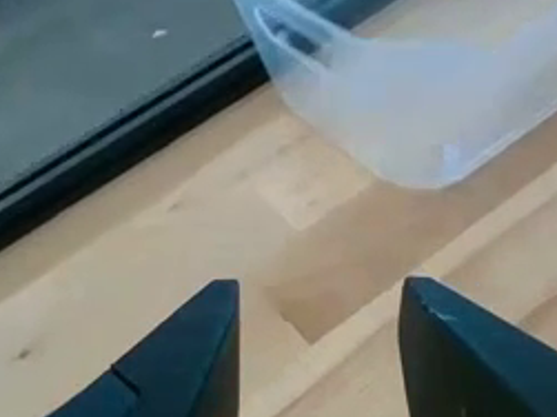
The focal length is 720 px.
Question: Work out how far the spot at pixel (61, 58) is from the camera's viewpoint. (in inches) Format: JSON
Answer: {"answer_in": 88.2}

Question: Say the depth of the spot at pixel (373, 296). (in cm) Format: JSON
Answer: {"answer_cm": 27.9}

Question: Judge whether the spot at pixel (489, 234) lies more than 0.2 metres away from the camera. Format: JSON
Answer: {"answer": true}

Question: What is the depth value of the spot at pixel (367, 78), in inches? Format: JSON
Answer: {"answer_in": 10.4}

